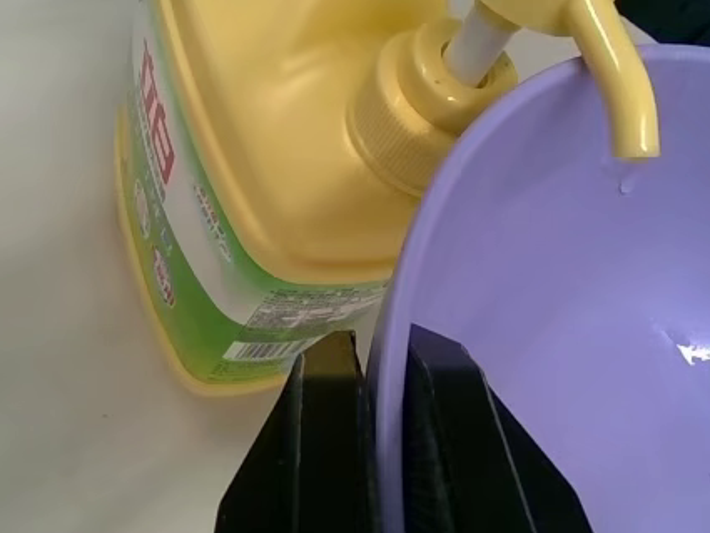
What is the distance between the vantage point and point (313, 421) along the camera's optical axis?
68 millimetres

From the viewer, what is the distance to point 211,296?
0.204 meters

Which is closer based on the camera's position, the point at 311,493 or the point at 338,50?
the point at 311,493

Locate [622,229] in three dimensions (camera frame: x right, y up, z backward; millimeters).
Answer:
(54, 7, -135)

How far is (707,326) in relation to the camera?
0.142m

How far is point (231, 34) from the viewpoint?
163mm

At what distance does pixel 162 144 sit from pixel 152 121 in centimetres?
1.2

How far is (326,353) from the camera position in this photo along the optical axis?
0.254ft

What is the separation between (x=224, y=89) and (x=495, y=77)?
0.065 metres

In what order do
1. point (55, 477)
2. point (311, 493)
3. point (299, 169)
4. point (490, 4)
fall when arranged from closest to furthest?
point (311, 493)
point (490, 4)
point (299, 169)
point (55, 477)

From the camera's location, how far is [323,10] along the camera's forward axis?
159 mm

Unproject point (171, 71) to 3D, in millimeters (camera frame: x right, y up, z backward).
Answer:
(-50, 54, -182)

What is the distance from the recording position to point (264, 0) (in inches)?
6.37

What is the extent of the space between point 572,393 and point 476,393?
0.223 feet

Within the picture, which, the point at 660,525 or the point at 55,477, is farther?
the point at 55,477

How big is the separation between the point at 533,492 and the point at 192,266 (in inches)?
6.16

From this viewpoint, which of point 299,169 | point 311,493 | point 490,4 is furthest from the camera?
point 299,169

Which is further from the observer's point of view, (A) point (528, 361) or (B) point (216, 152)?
(B) point (216, 152)

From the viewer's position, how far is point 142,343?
0.276 meters

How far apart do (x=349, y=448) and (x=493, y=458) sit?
0.047 ft

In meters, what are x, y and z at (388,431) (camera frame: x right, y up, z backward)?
(0.004, -0.019, -0.075)

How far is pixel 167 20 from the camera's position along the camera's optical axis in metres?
0.178
